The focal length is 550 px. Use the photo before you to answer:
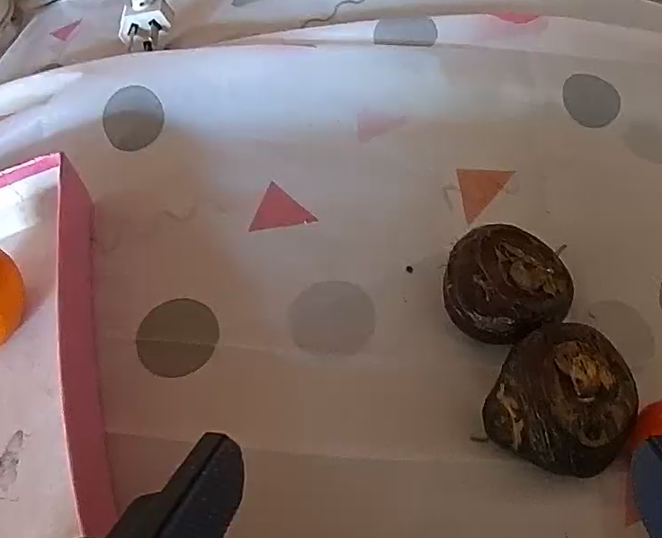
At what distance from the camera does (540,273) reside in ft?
0.574

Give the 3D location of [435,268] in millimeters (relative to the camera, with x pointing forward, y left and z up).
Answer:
(203, -39, 0)

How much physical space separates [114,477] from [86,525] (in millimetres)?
36

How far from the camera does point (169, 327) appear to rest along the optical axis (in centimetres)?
19.3

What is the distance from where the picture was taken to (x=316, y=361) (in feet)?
0.602

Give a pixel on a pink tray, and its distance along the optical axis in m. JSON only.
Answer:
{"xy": [78, 307], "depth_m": 0.182}

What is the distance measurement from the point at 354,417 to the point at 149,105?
0.566 ft

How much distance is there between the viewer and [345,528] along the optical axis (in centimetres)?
15.1

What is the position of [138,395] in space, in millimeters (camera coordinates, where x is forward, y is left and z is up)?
(179, 67, -42)

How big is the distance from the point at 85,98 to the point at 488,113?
0.642 feet

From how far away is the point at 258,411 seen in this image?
17.4cm

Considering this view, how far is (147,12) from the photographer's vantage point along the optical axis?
0.283 meters

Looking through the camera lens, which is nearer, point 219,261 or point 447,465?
point 447,465

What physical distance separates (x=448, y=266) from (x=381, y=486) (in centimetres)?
7.6

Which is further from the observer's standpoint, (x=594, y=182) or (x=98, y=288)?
(x=594, y=182)

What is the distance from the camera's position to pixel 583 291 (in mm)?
195

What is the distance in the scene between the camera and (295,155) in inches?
9.48

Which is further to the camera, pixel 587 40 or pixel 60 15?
pixel 60 15
